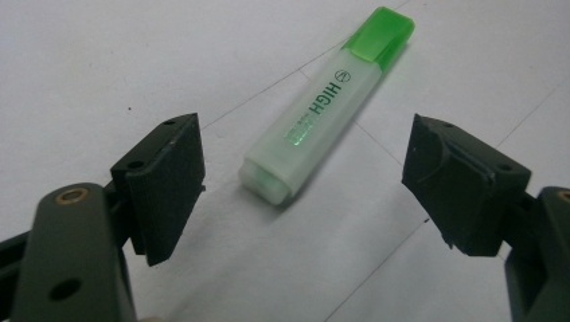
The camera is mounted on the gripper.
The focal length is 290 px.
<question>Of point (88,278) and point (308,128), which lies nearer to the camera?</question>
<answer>Point (88,278) is closest.</answer>
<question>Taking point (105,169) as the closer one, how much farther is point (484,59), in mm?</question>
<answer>Estimated 32 millimeters.</answer>
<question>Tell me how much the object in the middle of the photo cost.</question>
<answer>I can't tell its price from the photo.</answer>
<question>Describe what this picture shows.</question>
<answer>A highlighter with a green cap and a pale, translucent body lies on a white surface marked with thin lines, between two dark gripper fingers.</answer>
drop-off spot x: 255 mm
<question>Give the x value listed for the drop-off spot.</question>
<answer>255 mm</answer>
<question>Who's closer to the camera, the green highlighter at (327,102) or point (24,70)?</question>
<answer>The green highlighter at (327,102), by the look of it.</answer>
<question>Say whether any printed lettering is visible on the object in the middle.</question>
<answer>Yes, there is lettering on it.</answer>
